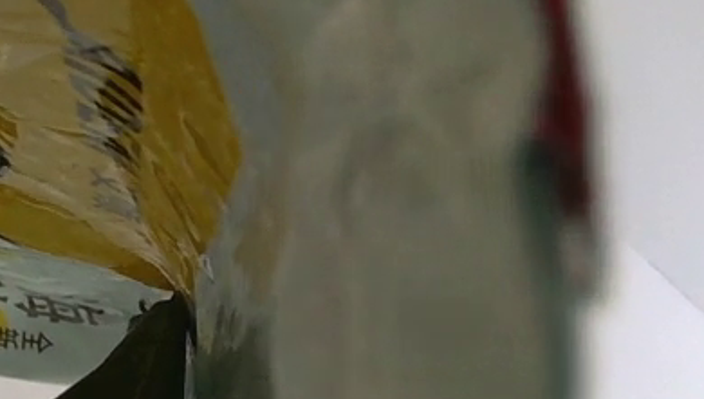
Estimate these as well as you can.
How far off is the spot at (650, 311) from whoever took this picture?
1.044 m
What's the distance to the spot at (18, 286) from the camera position?
0.197 m
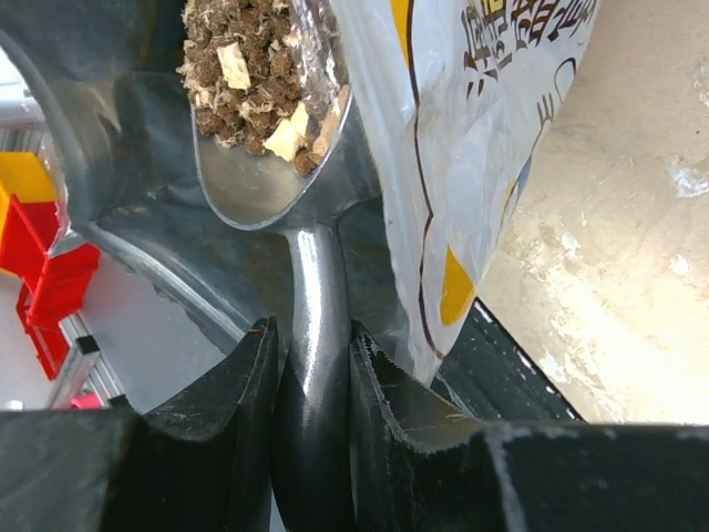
How far off is the spot at (561, 216) from whoever took this picture?
0.323 m
What's the distance to the spot at (682, 197) from the camera position?
0.286 m
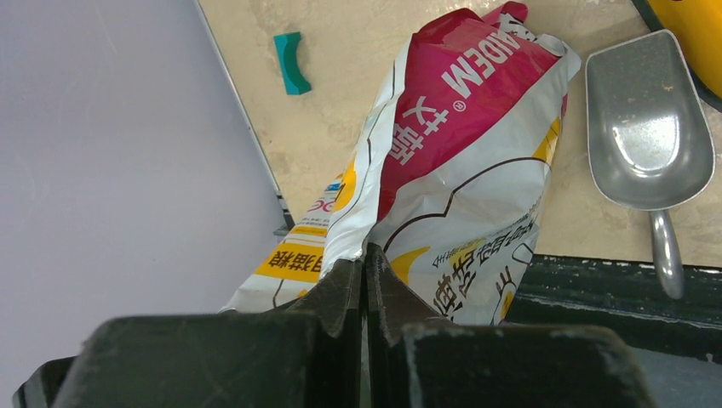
How far off is the spot at (410, 118) from whoever took this picture?
0.178 m
What's the distance to the spot at (433, 201) from the camera position?
0.172 m
